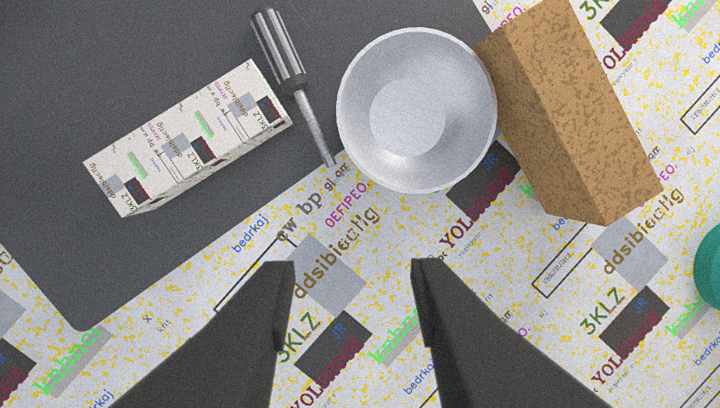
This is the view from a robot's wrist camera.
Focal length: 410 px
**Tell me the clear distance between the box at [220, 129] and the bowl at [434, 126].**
1.3 inches

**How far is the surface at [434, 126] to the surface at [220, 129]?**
6.5 inches

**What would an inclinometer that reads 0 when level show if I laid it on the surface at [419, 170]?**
49°

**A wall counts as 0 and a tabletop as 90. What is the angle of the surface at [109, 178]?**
90°

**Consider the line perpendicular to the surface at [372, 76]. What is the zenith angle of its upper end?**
48°

